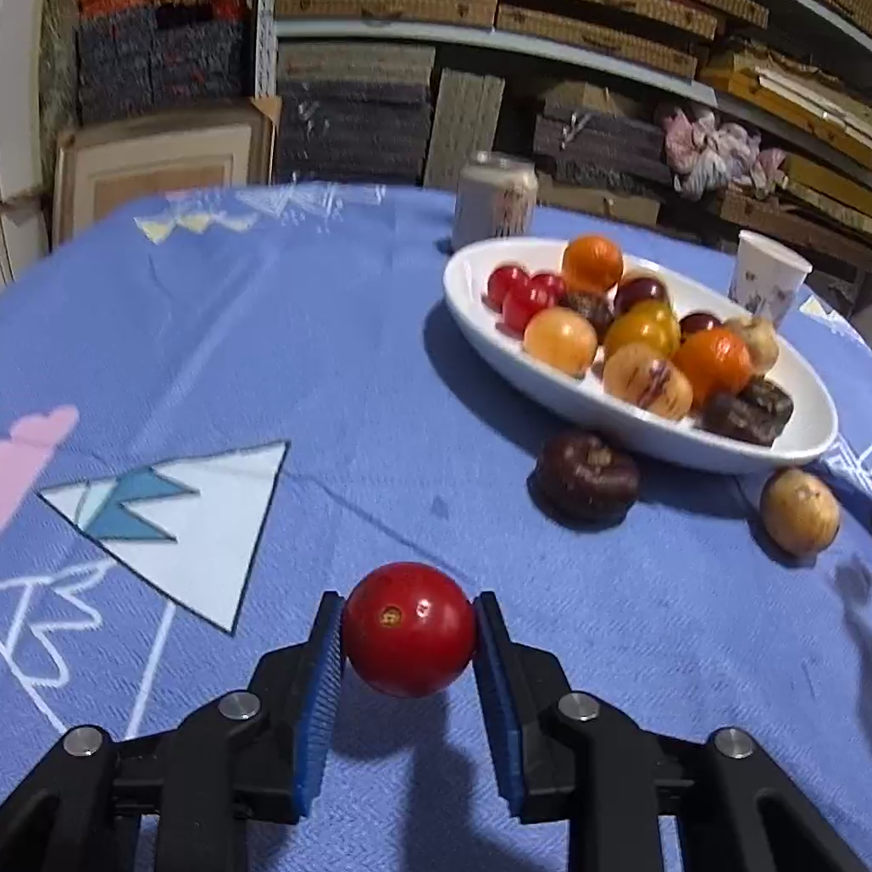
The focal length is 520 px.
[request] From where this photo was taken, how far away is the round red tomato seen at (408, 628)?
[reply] 0.107 meters
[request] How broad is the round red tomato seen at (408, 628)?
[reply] 0.030 meters
